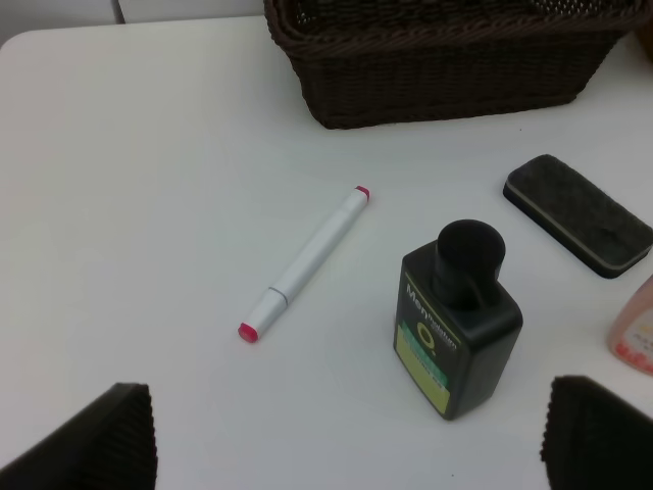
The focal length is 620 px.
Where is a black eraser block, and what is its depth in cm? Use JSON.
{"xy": [582, 216], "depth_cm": 45.4}
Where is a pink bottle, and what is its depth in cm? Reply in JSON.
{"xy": [631, 334], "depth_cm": 38.5}
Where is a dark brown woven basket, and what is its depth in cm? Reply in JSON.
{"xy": [374, 61], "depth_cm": 46.8}
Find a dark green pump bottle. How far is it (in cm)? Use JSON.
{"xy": [459, 321], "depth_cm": 30.7}
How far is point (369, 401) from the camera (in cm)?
39.1
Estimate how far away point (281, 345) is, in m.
0.415
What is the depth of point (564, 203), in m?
0.461
